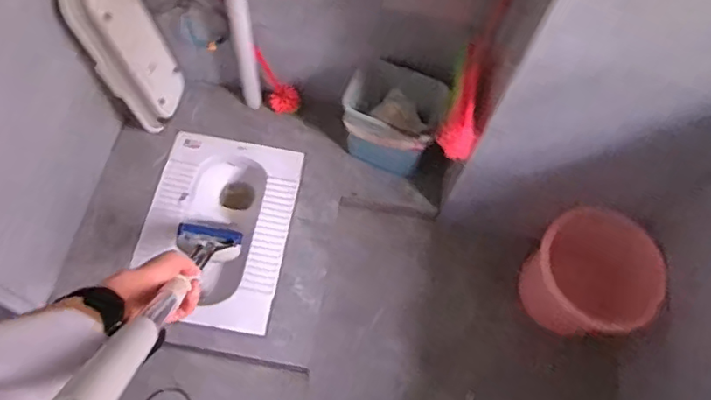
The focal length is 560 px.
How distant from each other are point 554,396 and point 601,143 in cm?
64.1

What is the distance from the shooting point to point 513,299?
1.554 meters

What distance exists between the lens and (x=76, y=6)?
124.2cm

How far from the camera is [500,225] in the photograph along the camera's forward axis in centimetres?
153.3

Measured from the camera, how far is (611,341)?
55.68 inches

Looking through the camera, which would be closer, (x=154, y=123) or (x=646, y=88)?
(x=646, y=88)

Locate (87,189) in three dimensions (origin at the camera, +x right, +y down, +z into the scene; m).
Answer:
(-0.762, -0.032, 1.547)

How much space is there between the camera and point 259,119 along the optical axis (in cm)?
173.8

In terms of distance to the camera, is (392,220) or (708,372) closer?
(708,372)

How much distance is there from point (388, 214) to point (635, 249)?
0.637 metres

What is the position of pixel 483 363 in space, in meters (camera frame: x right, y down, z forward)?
(0.334, 0.427, 1.533)

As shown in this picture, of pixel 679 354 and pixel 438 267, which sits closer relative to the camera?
pixel 679 354

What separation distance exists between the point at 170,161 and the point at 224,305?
471 mm

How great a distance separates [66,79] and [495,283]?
1223mm

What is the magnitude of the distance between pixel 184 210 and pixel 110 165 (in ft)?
0.875

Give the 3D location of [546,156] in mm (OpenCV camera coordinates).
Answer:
(465, -111, 1381)

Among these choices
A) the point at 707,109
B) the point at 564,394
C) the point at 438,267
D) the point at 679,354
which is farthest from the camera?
the point at 438,267

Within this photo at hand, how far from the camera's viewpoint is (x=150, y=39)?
1.453 m

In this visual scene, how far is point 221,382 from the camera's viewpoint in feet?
4.800

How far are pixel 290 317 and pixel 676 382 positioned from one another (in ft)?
2.980

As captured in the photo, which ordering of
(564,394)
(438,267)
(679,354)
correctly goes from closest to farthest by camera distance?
1. (679,354)
2. (564,394)
3. (438,267)

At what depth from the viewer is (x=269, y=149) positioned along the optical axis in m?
1.716

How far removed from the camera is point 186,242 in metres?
1.238
